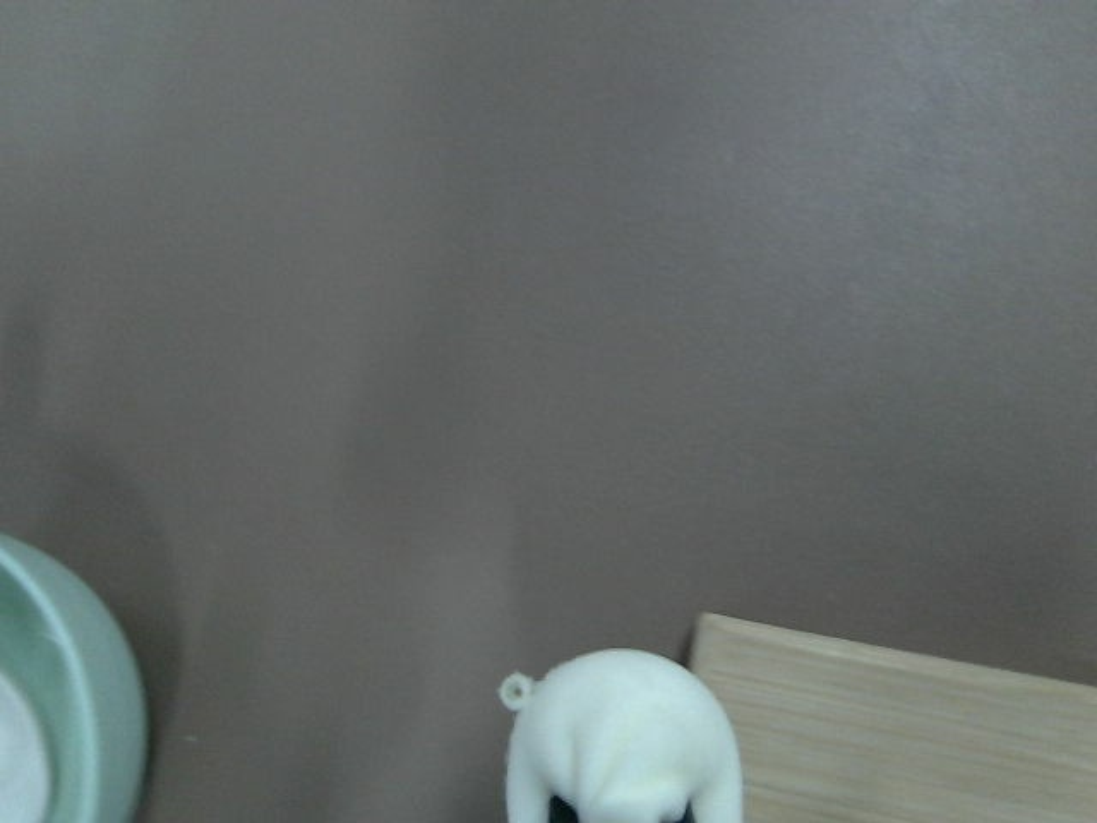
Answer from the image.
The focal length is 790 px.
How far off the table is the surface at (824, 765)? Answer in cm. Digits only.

1.5

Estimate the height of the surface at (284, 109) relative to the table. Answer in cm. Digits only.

0.0

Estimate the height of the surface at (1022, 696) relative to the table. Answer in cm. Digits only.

1.7

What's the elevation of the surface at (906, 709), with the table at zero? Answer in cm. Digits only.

1.7

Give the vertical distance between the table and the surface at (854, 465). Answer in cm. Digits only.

0.0

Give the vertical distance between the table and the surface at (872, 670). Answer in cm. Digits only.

1.6

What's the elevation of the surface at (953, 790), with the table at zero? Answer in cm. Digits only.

1.7

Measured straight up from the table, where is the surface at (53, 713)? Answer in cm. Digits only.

2.4

